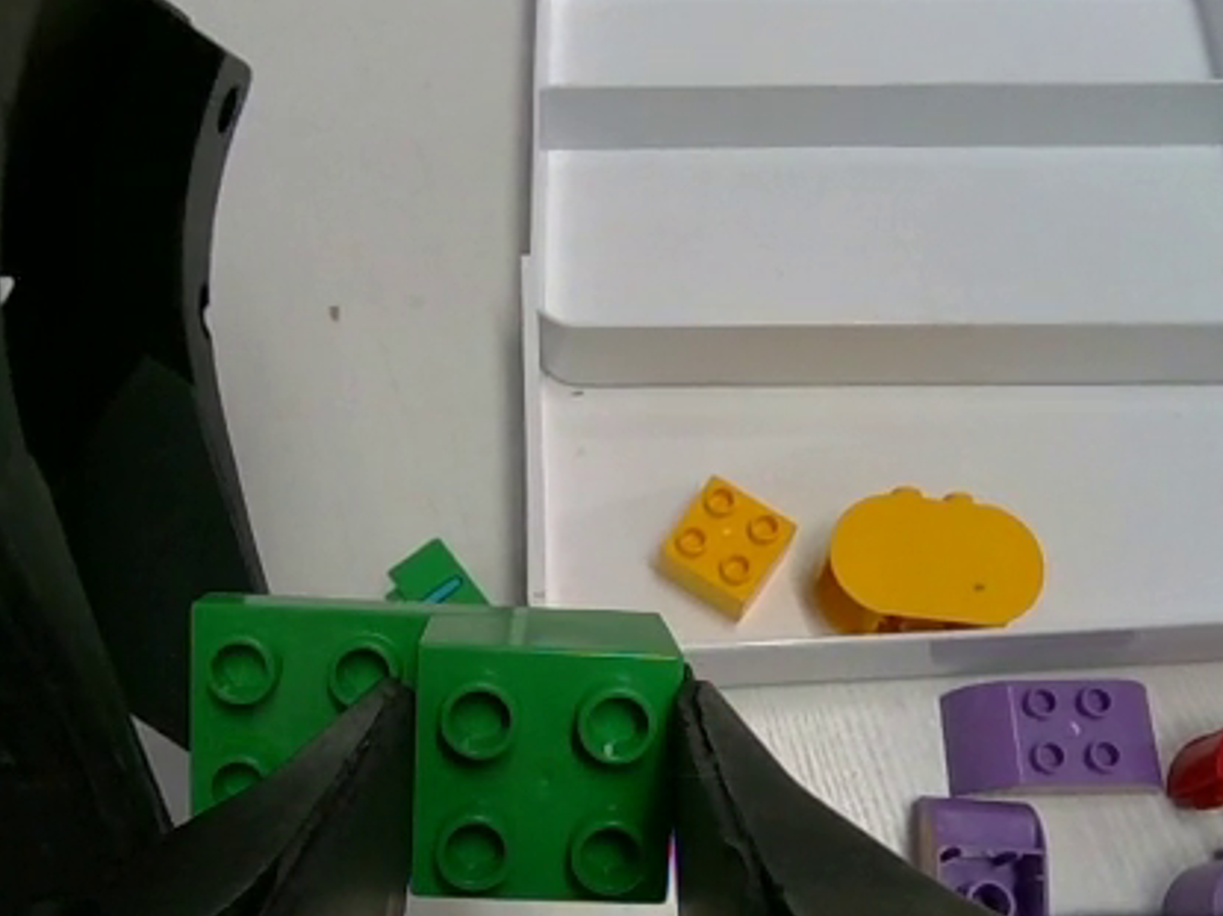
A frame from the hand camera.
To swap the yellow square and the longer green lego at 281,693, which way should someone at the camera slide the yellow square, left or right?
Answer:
left
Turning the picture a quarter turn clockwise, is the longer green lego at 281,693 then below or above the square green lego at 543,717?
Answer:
above
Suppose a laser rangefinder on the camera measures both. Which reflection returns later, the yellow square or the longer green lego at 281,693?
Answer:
the yellow square
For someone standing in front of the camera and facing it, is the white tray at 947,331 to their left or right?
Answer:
left
